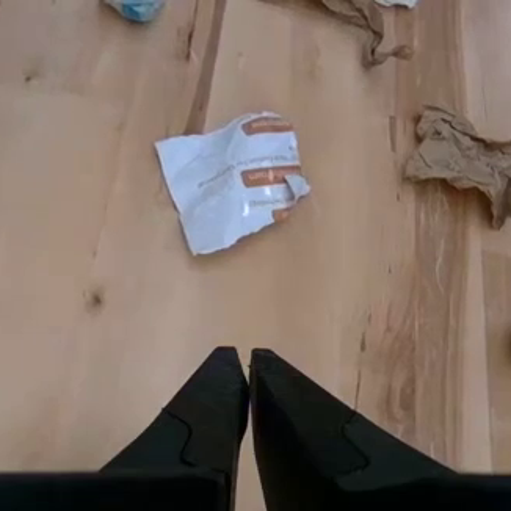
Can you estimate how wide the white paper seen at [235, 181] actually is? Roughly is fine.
~8 centimetres
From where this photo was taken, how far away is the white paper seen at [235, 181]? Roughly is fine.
~27 centimetres
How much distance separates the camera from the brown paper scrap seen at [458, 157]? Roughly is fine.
~31 centimetres
